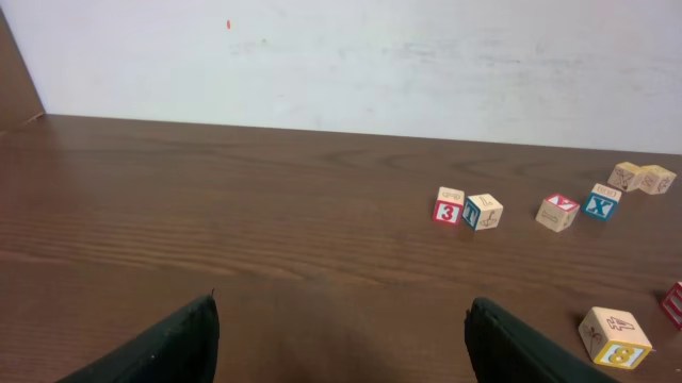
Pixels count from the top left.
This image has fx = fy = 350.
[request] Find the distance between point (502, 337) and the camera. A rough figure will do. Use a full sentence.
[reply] In camera coordinates, point (502, 337) has a depth of 3 inches.
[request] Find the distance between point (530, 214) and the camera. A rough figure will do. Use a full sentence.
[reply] In camera coordinates, point (530, 214) has a depth of 17 inches.
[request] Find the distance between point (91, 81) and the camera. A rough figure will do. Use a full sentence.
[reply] In camera coordinates, point (91, 81) has a depth of 23 inches.
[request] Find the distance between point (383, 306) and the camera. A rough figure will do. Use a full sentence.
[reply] In camera coordinates, point (383, 306) has a depth of 12 inches.
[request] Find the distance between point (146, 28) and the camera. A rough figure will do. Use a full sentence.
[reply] In camera coordinates, point (146, 28) has a depth of 21 inches.
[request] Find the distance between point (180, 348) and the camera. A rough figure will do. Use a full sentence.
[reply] In camera coordinates, point (180, 348) has a depth of 3 inches.
